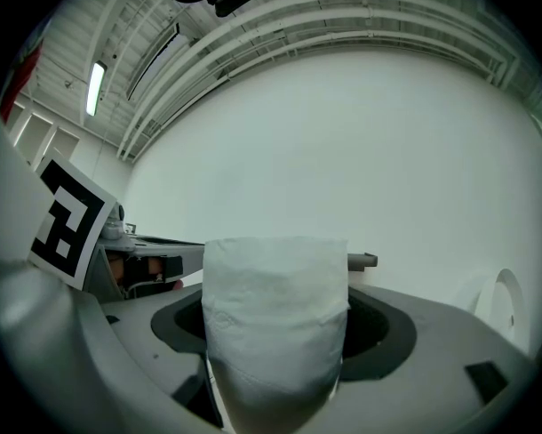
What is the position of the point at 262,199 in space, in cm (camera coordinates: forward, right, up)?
(46.0, -2.9, 6.0)

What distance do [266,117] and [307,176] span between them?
0.416 meters

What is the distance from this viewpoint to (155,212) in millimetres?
844

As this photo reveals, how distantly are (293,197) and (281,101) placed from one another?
0.558 metres

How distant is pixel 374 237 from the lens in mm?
299

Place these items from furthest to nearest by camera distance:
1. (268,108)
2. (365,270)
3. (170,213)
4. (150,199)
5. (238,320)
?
1. (150,199)
2. (170,213)
3. (268,108)
4. (365,270)
5. (238,320)

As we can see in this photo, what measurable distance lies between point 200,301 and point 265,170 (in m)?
0.473

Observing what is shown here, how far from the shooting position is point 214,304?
2.72 inches

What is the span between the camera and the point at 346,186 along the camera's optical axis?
0.357 m

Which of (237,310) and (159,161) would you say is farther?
(159,161)

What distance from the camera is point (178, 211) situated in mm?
685

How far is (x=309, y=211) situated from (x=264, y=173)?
0.729 feet

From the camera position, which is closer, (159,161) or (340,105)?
(340,105)

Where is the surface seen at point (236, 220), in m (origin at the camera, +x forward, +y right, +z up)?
(0.488, -0.127, -0.012)

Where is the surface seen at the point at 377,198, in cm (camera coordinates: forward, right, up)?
(31.4, 29.9, 5.1)

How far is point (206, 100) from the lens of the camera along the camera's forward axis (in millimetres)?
1045

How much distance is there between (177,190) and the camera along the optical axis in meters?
0.743

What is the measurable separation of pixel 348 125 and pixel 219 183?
57.8 cm

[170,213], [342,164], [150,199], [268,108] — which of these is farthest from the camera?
[150,199]

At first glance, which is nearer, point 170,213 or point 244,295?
point 244,295

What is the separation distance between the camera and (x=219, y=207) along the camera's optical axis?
0.541 metres

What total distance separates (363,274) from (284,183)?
14.15 inches

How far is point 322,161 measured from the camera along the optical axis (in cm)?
40.2
